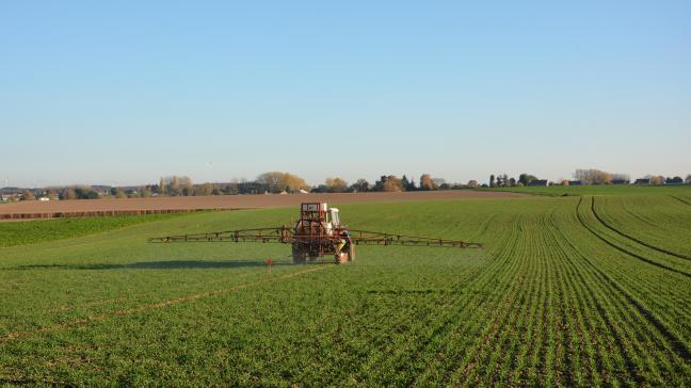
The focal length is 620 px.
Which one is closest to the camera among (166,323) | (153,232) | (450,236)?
(166,323)

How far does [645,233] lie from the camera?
162 ft

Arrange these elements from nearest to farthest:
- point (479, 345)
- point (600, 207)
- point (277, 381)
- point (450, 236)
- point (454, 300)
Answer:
point (277, 381) → point (479, 345) → point (454, 300) → point (450, 236) → point (600, 207)

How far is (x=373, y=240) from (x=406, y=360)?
19.3m

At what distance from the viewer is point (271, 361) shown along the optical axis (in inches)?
518

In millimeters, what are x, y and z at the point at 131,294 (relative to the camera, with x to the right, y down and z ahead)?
(-7566, 3566, 21984)

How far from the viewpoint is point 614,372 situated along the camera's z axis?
12414 mm

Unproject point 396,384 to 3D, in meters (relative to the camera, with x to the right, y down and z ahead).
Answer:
(0.95, 3.58, 11.68)

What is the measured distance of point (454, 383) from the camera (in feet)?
38.3

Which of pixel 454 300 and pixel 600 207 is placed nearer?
pixel 454 300

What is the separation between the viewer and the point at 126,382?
1199 cm

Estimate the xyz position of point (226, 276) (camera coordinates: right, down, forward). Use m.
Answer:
(-5.11, 3.55, 26.70)

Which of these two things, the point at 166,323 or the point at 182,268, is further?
the point at 182,268

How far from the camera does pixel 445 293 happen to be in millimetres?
21688

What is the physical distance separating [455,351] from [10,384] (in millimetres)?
9069

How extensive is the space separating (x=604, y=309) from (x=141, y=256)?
2654 centimetres

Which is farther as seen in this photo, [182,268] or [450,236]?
[450,236]

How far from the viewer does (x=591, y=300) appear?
20453 mm

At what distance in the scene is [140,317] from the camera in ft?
58.5

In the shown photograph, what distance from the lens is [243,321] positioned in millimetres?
17188

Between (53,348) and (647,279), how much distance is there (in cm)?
2203

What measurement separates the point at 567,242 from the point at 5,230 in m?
53.3

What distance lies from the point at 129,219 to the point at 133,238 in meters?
20.3
